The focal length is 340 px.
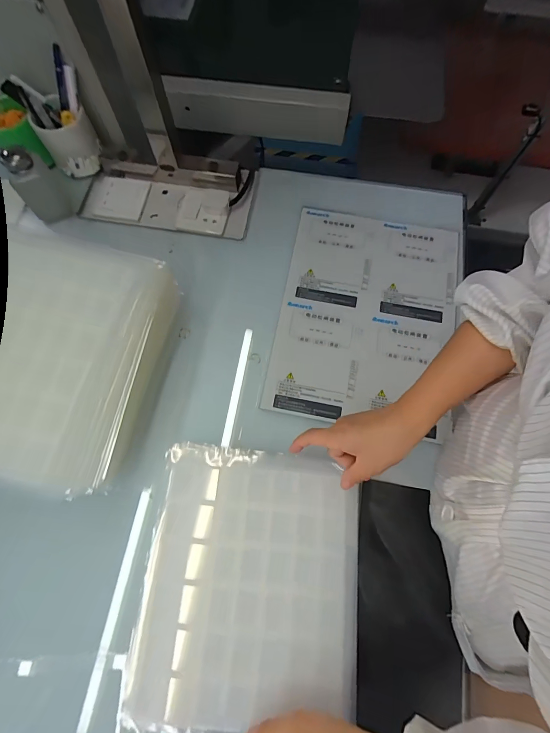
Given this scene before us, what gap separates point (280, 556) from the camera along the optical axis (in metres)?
0.392

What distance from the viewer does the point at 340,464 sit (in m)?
0.419

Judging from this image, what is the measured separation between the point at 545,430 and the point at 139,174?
0.738 metres

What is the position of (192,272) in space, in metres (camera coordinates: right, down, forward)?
(-0.148, -0.168, 0.611)

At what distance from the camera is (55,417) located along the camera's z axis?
1.220 feet

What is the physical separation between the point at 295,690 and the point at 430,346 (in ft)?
1.490

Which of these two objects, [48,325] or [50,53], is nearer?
[48,325]

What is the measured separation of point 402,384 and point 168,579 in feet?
1.286

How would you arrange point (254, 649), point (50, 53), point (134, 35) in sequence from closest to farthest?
point (254, 649)
point (134, 35)
point (50, 53)

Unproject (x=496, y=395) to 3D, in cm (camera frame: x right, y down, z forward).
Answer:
(21.5, 2.8, 33.2)

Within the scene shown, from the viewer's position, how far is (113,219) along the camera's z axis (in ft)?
2.032

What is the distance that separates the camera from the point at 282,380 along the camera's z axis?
1.656 ft

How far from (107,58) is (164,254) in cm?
27.7

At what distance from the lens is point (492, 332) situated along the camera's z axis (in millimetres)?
326

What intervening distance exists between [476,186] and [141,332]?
1.113 m

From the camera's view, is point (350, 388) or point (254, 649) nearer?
point (254, 649)

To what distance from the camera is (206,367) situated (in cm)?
63.3

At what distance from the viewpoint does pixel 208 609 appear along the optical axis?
37.9cm

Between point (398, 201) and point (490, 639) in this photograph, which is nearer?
point (490, 639)

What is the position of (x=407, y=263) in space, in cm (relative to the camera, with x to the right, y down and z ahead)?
(22.0, -17.2, 57.1)

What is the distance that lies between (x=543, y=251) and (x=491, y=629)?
1.116ft

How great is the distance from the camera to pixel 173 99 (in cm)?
70.6

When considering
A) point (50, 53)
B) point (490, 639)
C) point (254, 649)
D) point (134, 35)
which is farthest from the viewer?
point (50, 53)
